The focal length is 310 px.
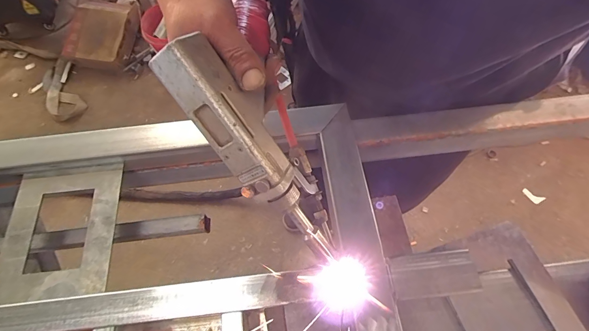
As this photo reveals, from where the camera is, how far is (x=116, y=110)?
161.9cm

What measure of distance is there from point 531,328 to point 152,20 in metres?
1.726

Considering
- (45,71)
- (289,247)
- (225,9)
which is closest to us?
(225,9)

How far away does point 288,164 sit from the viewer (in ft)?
0.837

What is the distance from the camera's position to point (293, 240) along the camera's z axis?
1.233 metres

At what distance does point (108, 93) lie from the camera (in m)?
1.634

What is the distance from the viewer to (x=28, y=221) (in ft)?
1.111

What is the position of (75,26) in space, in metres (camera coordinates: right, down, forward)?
(-1.151, -0.732, 1.599)

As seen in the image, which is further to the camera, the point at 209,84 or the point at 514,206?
the point at 514,206

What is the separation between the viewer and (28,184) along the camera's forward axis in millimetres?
364

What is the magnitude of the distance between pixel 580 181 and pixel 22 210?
1.847 m

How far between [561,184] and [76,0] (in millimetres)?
2930

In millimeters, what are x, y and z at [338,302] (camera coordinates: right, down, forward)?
(39, 124, 284)

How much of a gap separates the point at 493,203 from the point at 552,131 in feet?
3.363

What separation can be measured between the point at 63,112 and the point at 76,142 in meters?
1.491

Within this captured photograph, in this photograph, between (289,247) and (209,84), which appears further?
(289,247)

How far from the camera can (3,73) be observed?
1.646 m

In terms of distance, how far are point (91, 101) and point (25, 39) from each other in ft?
2.342

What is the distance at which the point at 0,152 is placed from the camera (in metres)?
0.356

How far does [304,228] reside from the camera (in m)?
0.266

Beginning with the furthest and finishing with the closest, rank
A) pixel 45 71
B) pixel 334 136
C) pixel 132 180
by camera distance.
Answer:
pixel 45 71, pixel 132 180, pixel 334 136

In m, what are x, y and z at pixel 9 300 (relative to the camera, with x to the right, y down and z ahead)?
(-0.284, 0.135, 0.302)

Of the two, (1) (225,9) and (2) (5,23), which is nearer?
(1) (225,9)
